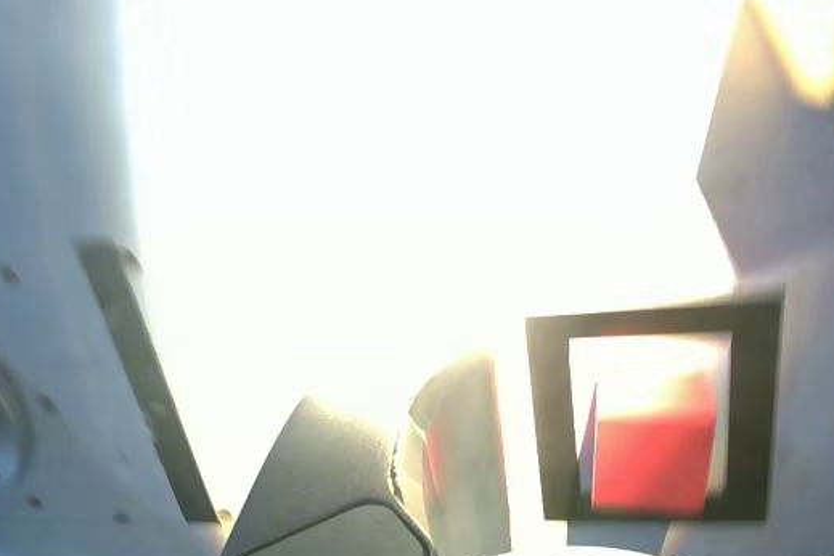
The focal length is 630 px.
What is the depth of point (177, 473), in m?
0.315
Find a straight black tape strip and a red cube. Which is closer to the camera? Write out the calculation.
Straight black tape strip: pixel (145, 376), depth ≈ 29.3 cm
Red cube: pixel (658, 444), depth ≈ 22.5 cm
Comparison: 22.5 < 29.3
Answer: red cube
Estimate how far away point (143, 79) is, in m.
0.235
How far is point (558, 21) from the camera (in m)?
0.204
